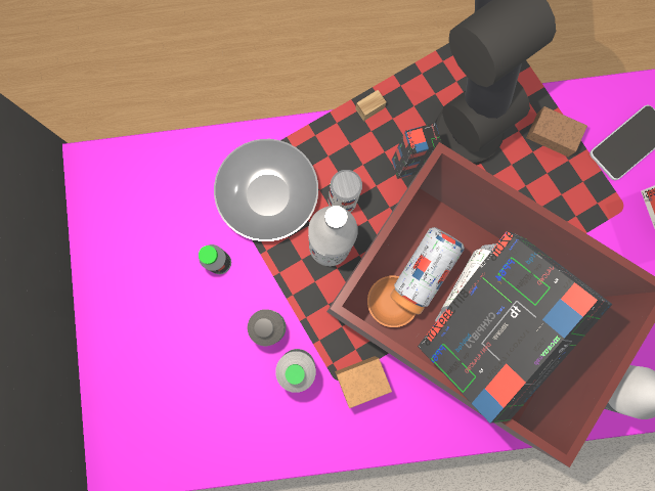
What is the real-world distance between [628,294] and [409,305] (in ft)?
1.137

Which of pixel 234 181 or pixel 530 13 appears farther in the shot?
pixel 234 181

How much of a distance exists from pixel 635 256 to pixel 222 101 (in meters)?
1.384

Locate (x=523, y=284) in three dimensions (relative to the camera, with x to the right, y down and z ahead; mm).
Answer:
(261, 53, 801)

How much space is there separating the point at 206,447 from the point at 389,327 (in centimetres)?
39.0

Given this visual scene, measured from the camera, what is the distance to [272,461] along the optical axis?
104.4 cm

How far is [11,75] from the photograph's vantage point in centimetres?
200.2

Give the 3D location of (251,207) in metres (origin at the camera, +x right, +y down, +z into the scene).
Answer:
(-0.142, -0.072, 1.099)

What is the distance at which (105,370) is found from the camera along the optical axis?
3.466ft

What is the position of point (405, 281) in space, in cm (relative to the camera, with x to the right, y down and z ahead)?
(13.1, 6.1, 100.1)

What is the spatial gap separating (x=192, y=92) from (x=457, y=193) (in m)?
1.281

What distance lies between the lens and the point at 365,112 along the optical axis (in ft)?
3.605

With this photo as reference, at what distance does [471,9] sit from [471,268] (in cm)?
142.7

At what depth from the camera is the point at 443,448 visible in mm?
1055

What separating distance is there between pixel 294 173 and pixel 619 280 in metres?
0.572

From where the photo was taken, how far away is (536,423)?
0.988 m

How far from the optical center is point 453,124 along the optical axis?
1.014m

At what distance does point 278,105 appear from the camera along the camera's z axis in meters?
2.011

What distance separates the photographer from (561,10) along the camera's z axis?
6.828 ft
